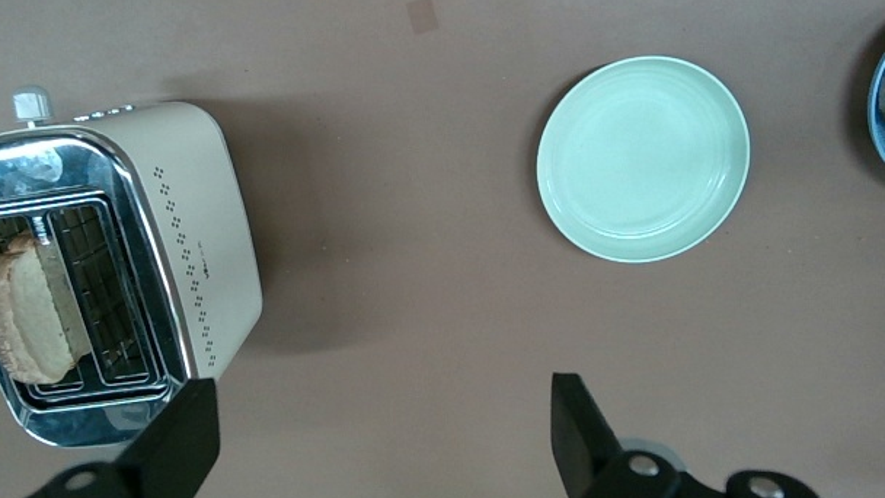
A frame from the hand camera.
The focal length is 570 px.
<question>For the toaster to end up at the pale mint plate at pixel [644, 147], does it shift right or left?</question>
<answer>right</answer>
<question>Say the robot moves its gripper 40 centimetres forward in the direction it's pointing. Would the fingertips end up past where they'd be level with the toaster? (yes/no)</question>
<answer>yes</answer>
